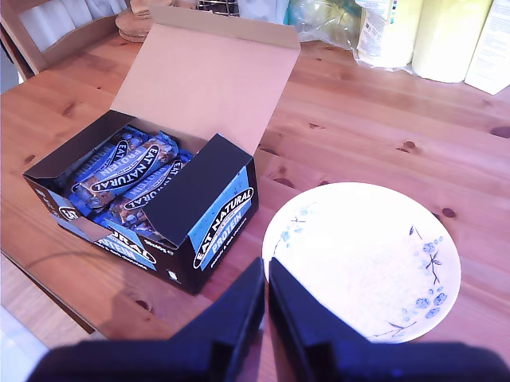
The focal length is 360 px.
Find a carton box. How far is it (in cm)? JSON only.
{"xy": [205, 79], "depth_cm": 45.5}
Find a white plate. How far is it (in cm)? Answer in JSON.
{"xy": [367, 250], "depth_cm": 40.1}
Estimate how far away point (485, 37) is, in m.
0.56
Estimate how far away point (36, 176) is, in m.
0.41
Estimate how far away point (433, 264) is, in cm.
37.3
